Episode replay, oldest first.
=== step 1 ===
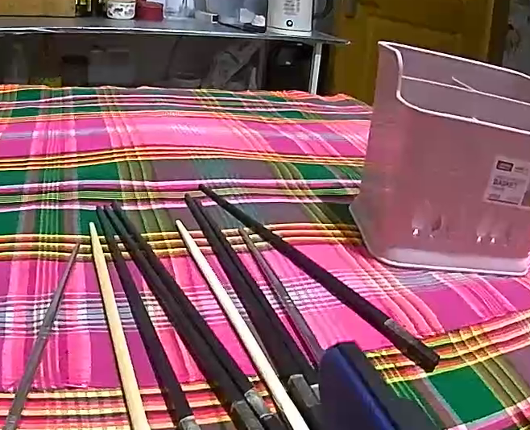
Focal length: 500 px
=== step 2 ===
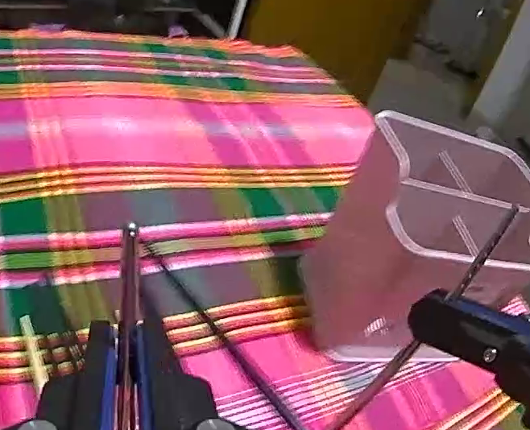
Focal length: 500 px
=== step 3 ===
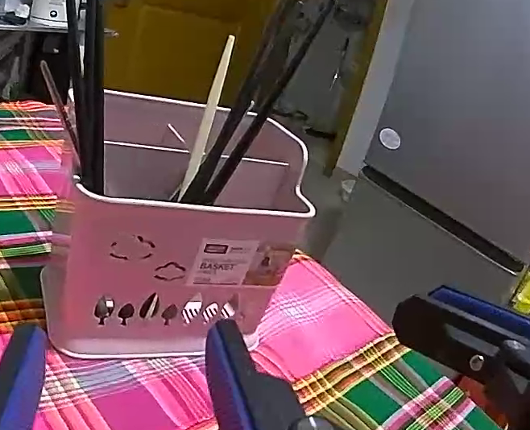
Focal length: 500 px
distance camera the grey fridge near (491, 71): 99.7 centimetres
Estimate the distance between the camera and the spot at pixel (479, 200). 106.0 centimetres
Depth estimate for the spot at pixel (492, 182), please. 103.5 centimetres
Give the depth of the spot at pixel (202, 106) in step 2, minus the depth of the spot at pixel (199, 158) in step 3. 23.0 centimetres
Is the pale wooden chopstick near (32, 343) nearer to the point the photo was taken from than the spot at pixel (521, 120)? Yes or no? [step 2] yes
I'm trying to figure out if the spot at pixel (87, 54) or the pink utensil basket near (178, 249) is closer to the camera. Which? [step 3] the spot at pixel (87, 54)
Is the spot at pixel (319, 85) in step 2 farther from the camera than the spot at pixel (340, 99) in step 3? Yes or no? no
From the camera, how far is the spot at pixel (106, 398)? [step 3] 25.3 centimetres
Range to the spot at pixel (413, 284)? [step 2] 29.8 centimetres
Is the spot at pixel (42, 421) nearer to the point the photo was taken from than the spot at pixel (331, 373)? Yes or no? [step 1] no
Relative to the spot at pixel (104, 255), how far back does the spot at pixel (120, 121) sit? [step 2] 11.2 centimetres
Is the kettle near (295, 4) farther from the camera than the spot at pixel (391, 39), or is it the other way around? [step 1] the spot at pixel (391, 39)
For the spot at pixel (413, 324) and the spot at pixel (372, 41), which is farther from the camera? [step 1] the spot at pixel (372, 41)
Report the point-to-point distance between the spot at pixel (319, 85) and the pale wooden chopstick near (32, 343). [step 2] 52.8 centimetres
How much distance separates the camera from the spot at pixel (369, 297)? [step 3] 126.6 centimetres
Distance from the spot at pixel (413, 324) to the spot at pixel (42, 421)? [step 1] 20.5 centimetres
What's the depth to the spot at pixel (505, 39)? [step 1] 324.1 centimetres
